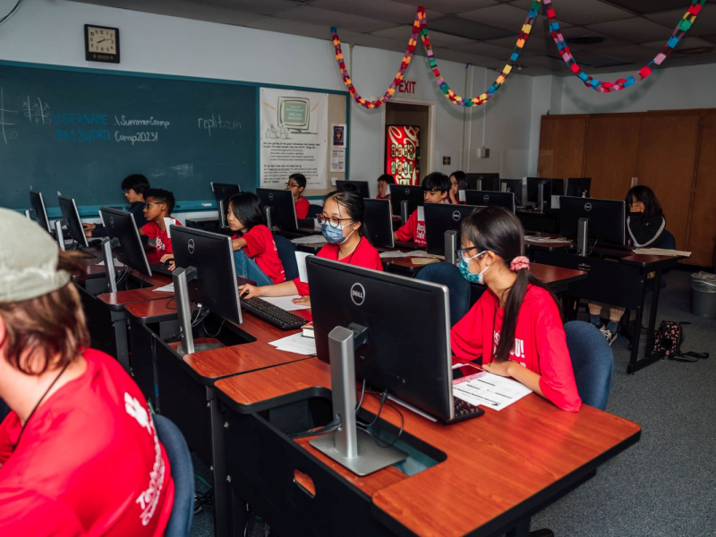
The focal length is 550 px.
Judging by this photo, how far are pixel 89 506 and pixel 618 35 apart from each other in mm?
6707

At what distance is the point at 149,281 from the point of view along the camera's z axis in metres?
3.05

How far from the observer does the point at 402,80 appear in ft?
22.7

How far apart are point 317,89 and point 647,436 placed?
4844 mm

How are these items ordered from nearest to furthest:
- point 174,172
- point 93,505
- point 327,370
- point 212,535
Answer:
point 93,505, point 327,370, point 212,535, point 174,172

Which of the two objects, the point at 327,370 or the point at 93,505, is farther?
the point at 327,370

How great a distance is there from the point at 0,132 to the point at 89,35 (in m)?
1.11

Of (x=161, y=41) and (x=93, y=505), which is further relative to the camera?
(x=161, y=41)

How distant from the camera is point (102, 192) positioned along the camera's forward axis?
5067mm

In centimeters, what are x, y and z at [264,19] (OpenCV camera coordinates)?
(-90, -241, 533)

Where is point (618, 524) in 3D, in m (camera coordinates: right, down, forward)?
(1.00, 0.98, 2.14)

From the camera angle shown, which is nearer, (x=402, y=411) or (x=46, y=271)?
(x=46, y=271)

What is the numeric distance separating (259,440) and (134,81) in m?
4.59

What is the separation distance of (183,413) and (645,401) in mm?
2689

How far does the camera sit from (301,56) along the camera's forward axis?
19.9 ft

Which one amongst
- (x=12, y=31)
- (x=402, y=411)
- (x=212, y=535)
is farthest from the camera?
(x=12, y=31)

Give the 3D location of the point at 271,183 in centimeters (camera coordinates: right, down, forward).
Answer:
(-97, -96, 616)

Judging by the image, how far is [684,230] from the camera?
7436mm

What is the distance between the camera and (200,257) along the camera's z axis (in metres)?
2.00

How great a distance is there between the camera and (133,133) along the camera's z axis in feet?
16.9

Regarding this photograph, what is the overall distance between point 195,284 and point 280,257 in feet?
4.03

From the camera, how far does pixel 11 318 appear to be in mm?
738

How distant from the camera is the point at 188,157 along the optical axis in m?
5.54
